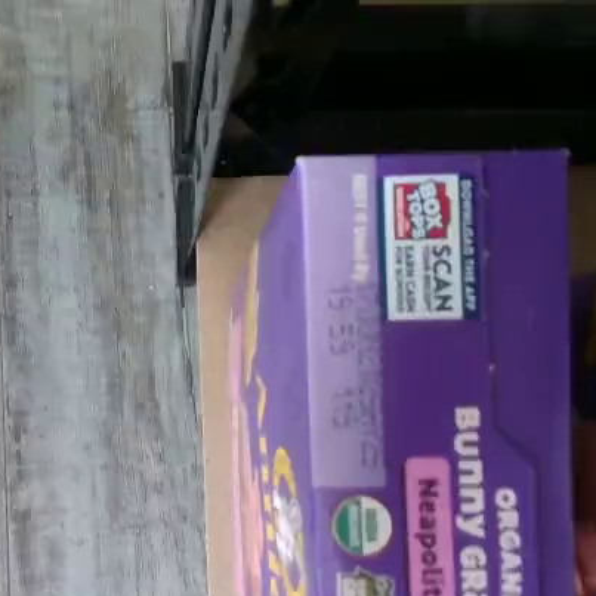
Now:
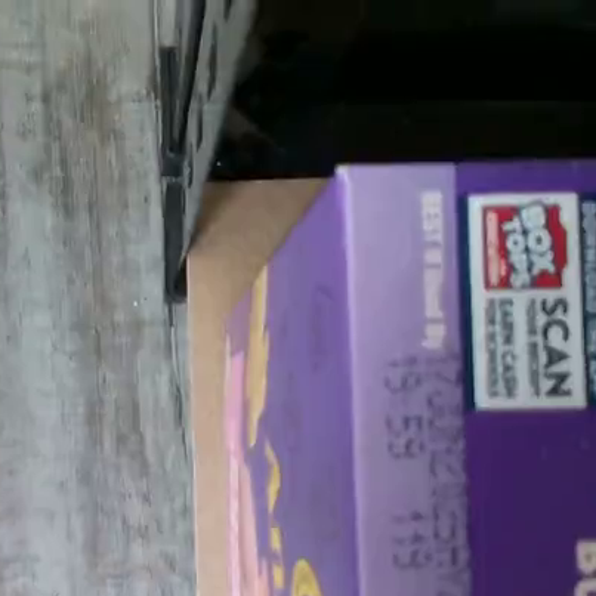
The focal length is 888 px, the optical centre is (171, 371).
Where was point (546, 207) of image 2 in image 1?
[436, 184]
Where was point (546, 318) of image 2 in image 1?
[436, 259]
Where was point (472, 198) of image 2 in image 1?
[387, 178]
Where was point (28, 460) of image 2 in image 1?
[57, 425]
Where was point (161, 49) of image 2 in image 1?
[174, 64]
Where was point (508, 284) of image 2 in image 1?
[410, 236]
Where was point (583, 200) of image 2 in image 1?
[462, 179]
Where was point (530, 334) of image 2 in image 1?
[425, 270]
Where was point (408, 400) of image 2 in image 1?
[344, 314]
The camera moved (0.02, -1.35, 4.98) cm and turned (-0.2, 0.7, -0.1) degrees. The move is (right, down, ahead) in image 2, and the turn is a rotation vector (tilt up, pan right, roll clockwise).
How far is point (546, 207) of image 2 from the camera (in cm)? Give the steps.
Same point in image 1: (436, 184)
Lens distortion: small
Corrected for the turn = (436, 184) rotated by (0.2, -0.7, 0.1) degrees = (425, 182)
Disparity in x = 425 - 546 = -121 px
Pixels from centre = 425 - 171 = 254 px
Depth = (focal length * move right - pixels from centre * move ahead) / disparity = (888 * 0.02 - 254 * 4.98) / (-121) = (17.76 - 1264.92) / (-121) = -1247.16 / (-121) = 10.3 cm
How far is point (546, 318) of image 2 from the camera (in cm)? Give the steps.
Same point in image 1: (436, 259)
Lens distortion: small
Corrected for the turn = (436, 259) rotated by (0.2, -0.7, 0.1) degrees = (425, 257)
Disparity in x = 425 - 546 = -121 px
Pixels from centre = 425 - 171 = 254 px
Depth = (focal length * move right - pixels from centre * move ahead) / disparity = (888 * 0.02 - 254 * 4.98) / (-121) = (17.76 - 1264.92) / (-121) = -1247.16 / (-121) = 10.3 cm
